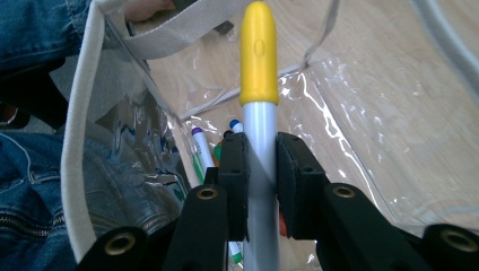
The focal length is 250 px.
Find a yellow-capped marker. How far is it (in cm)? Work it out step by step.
Pixel: (258, 27)
Edge pixels: (241, 53), (276, 53)
Size in pixels = 276 - 241 = 35 px
Actual size ~ 1.7 cm
Depth = focal length * actual size / size in pixels = 250 * 1.7 / 35 = 12.1 cm
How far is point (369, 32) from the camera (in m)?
0.36
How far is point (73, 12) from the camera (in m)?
0.34
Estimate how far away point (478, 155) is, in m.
0.30
